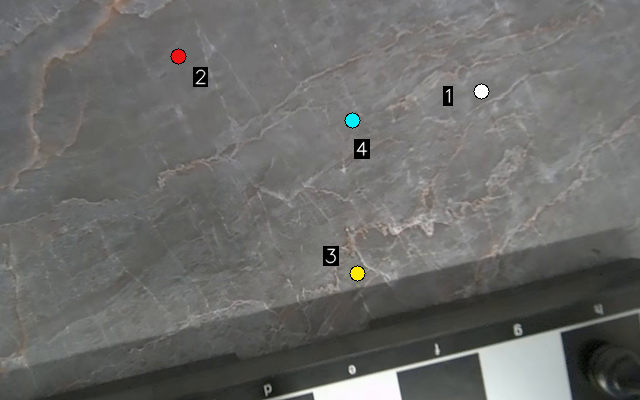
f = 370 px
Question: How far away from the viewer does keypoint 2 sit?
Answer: 15.2cm.

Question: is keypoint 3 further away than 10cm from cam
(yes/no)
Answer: Yes.

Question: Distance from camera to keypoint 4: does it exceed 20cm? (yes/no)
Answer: No.

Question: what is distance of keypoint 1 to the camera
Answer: 16.4cm.

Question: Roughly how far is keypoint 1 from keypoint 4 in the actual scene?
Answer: 5.4cm.

